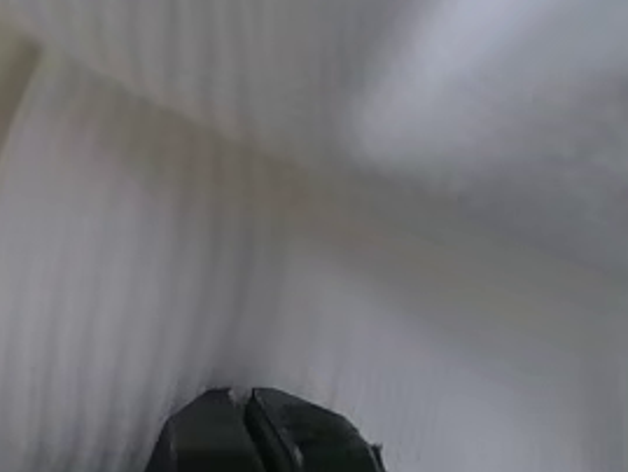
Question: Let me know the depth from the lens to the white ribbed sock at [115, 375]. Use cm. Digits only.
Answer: 9

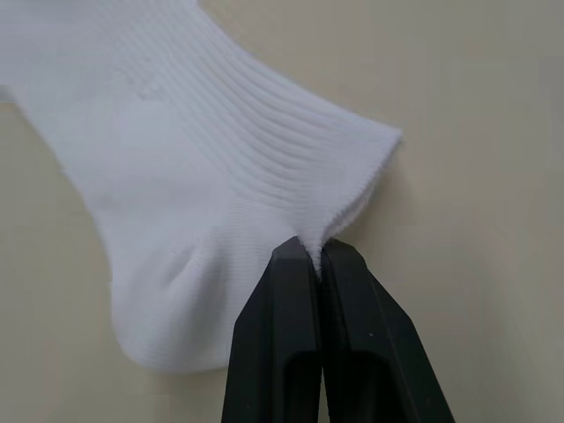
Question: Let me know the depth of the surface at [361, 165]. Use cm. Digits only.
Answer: 10

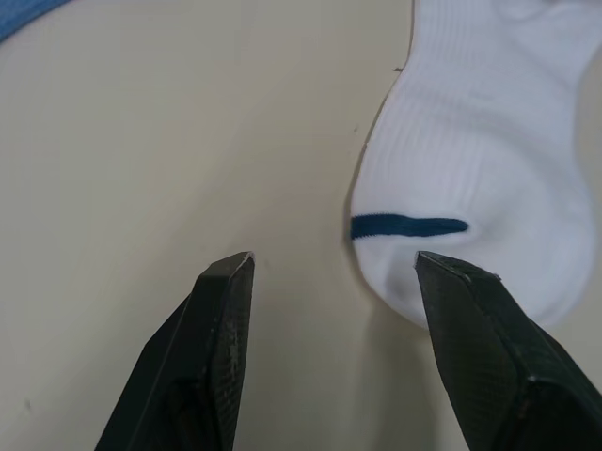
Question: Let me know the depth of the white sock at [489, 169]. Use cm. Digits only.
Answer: 14

